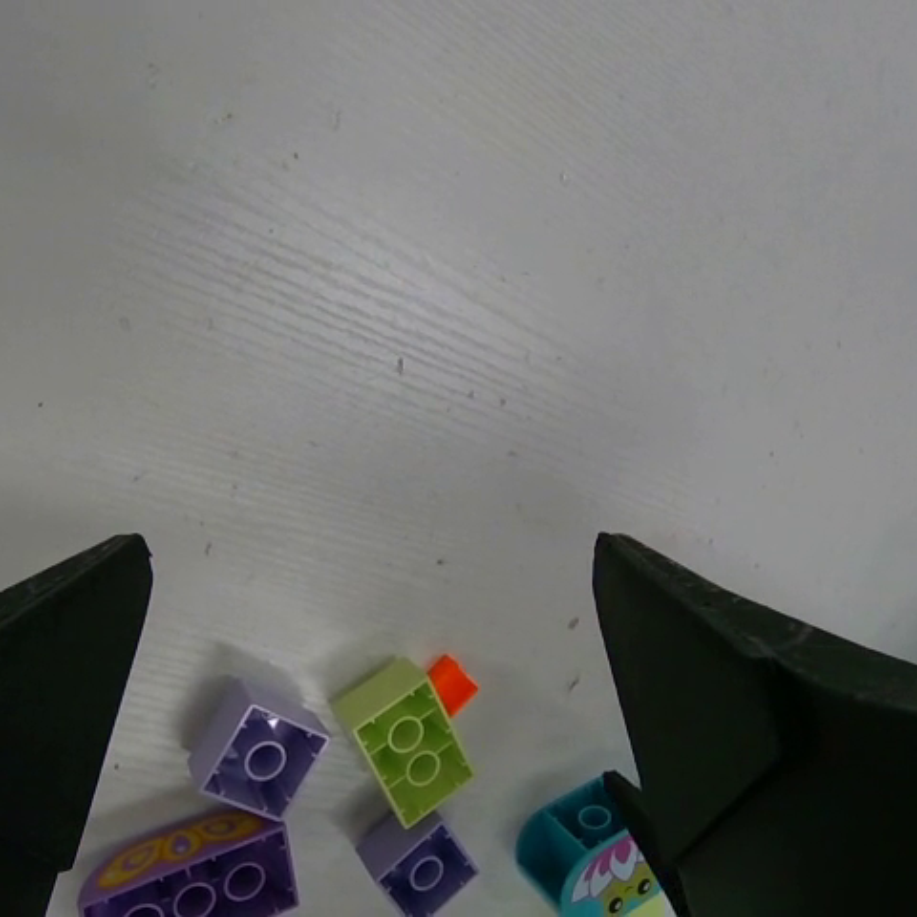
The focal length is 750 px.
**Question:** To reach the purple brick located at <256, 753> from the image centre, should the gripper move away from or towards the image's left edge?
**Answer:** towards

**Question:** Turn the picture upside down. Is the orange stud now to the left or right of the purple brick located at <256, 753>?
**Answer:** left

